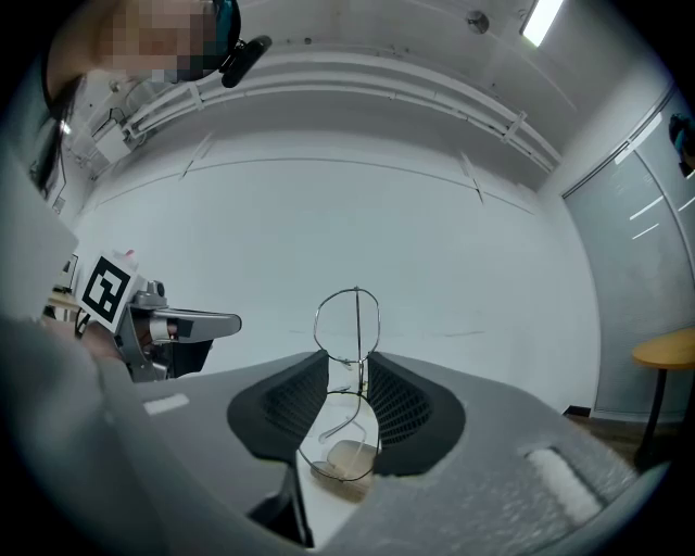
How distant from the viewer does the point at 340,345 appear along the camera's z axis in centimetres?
66.0

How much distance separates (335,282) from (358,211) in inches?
16.66

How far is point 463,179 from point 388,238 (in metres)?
0.93

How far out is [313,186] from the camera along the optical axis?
894 mm

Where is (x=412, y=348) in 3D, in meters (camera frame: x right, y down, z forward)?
(0.287, 0.327, 0.674)

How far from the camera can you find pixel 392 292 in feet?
2.45

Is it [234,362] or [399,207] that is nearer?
[234,362]

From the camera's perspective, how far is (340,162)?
3.175 ft

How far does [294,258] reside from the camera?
29.98 inches

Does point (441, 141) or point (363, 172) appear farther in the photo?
point (441, 141)

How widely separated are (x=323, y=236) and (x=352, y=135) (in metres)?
1.06

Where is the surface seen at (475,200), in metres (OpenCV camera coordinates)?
(0.954, -0.565, 0.989)

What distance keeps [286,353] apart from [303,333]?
0.371 ft

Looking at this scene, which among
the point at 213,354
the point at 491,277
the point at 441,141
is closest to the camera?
the point at 213,354

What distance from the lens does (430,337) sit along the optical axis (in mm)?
691

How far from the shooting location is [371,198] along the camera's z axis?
0.90m

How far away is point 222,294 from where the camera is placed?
680 millimetres
